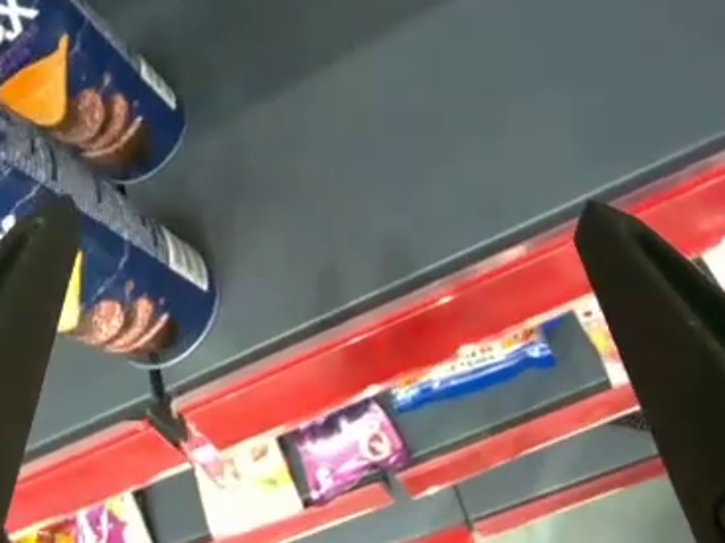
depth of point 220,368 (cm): 31.5
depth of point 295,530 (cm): 72.2
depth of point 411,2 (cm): 36.7
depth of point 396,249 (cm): 31.1
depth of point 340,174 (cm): 33.7
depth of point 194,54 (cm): 40.6
